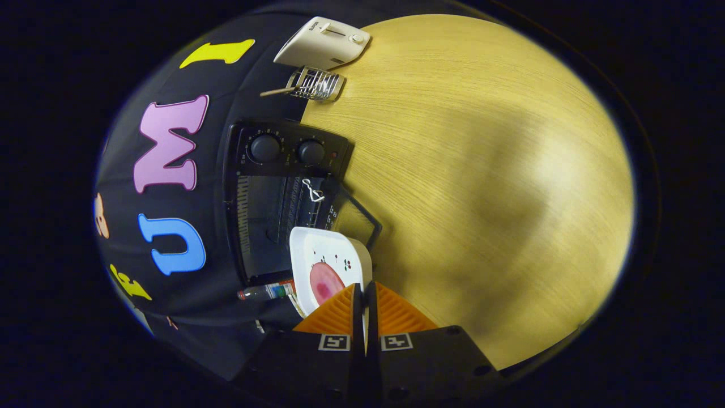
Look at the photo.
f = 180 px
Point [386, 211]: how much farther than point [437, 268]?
Roughly 5.3 cm
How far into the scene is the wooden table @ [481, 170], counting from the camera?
Roughly 16.1 cm
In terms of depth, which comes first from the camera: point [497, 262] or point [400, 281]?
Point [497, 262]
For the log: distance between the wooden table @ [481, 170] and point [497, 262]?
Roughly 11.2 cm
